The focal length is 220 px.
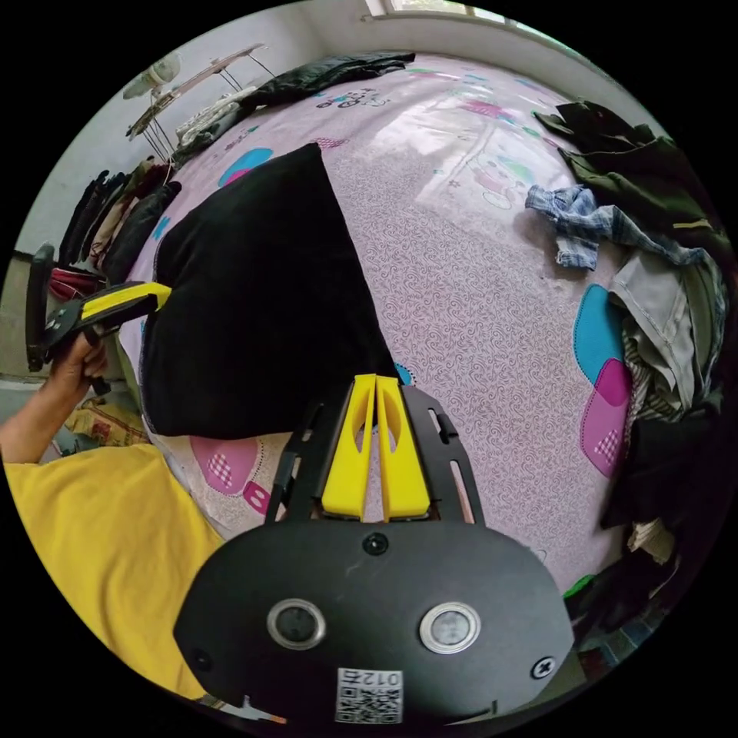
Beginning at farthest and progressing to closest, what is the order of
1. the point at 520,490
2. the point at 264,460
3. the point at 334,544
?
the point at 264,460 → the point at 520,490 → the point at 334,544

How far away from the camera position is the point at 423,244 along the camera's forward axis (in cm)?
19.6

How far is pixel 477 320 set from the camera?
186 millimetres

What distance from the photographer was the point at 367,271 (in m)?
0.206

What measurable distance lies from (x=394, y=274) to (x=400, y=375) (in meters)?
0.101

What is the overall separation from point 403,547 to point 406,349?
170mm

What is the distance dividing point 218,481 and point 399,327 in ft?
0.951

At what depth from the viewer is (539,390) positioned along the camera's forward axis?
0.567 feet

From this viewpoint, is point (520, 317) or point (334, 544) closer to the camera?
point (334, 544)

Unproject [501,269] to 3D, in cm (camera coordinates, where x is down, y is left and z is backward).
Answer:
(-11.0, -13.5, -18.3)

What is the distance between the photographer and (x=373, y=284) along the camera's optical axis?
0.664ft

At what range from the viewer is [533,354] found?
0.574ft

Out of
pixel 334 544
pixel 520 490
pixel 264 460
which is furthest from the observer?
pixel 264 460

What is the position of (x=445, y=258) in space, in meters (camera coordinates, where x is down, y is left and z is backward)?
(-0.119, -0.076, -0.192)

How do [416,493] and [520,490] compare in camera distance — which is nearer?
[416,493]

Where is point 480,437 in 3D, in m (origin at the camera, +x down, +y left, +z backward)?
(0.057, -0.103, -0.182)

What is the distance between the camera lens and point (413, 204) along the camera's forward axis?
199 mm

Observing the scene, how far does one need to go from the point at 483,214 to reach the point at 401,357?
19.8cm

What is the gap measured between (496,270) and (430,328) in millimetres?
99

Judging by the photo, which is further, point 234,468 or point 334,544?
point 234,468

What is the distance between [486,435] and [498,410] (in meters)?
0.026

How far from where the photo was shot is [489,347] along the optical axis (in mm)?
183

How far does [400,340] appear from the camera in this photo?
0.198 m
